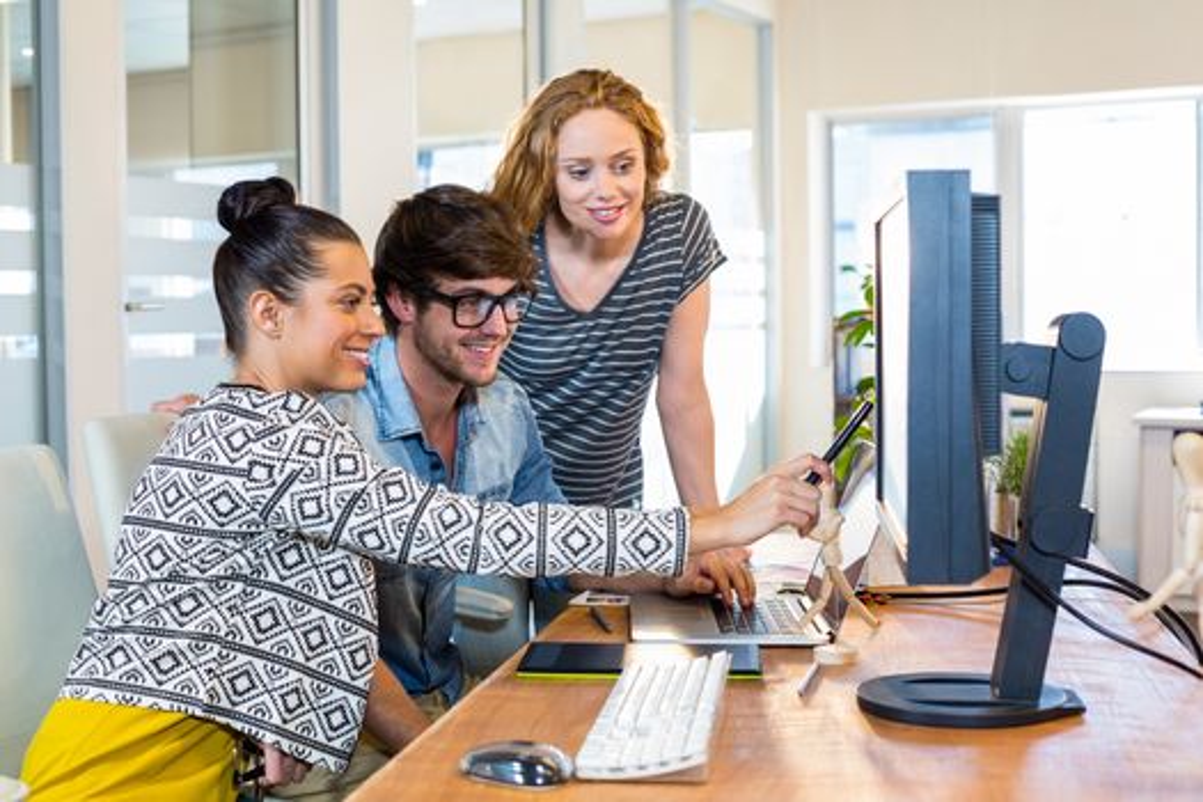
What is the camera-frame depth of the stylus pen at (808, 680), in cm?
141.2
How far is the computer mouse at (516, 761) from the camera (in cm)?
108.1
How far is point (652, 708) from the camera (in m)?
1.160
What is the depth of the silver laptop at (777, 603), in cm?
175.9
